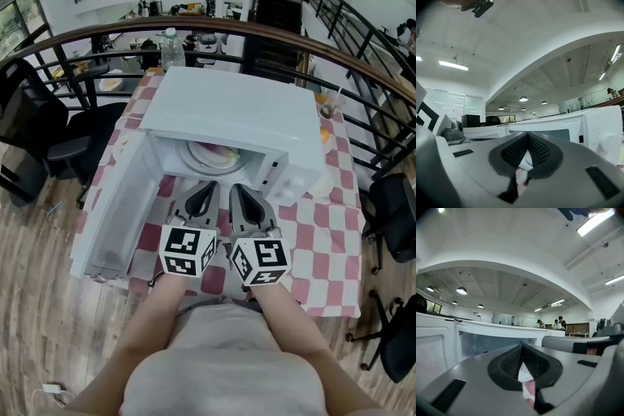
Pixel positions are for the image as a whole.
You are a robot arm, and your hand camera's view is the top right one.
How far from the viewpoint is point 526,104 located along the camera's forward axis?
564.8 centimetres

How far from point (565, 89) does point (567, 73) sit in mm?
1885

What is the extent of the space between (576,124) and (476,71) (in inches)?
155.85

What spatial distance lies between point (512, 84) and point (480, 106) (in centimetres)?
214.3

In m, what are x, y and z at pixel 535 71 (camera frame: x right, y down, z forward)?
(0.673, -1.519, 2.560)

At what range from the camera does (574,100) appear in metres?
3.689

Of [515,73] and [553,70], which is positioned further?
[553,70]

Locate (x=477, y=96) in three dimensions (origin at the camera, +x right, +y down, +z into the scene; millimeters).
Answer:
(-2116, -383, 2824)

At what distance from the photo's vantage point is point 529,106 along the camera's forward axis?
220.22 inches

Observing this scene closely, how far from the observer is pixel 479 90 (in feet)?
9.490

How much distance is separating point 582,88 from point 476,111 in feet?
22.375

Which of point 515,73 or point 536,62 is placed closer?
point 536,62

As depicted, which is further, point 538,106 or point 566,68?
point 538,106

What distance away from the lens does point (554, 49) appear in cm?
79.4

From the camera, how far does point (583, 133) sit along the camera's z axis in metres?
0.102

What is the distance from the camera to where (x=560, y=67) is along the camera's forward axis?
7.021 ft

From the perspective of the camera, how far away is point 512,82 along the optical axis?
1809 millimetres

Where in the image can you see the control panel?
[600,132]
